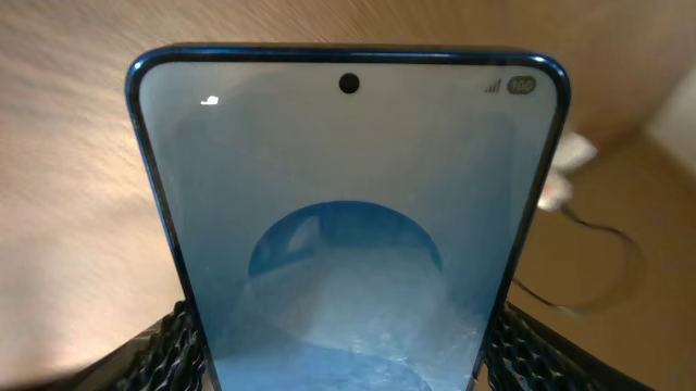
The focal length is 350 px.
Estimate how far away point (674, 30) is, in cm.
33.5
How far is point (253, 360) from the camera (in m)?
0.09
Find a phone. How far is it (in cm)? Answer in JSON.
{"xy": [346, 162], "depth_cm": 6.6}
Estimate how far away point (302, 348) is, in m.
0.09
